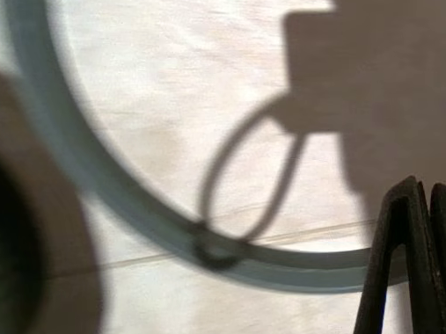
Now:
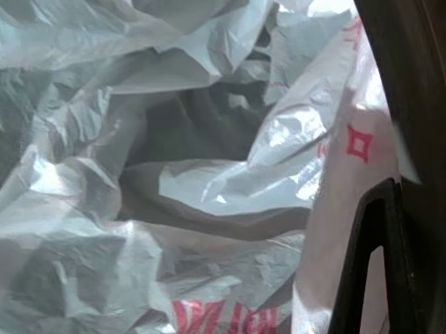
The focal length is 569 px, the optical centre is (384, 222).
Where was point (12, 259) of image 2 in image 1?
out of view
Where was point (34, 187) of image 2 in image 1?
out of view
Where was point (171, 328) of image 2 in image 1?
out of view
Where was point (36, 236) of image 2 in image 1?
out of view
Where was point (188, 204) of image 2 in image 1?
out of view
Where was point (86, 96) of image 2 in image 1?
out of view
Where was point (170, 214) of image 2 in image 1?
out of view
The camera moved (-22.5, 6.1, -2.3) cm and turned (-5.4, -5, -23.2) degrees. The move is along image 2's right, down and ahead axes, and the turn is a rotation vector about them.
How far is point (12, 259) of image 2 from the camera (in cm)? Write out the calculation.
In image 1: out of view, so can't triangulate
Depth ≈ 22.1 cm
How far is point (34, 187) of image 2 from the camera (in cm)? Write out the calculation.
In image 1: out of view, so can't triangulate
Depth ≈ 22.5 cm
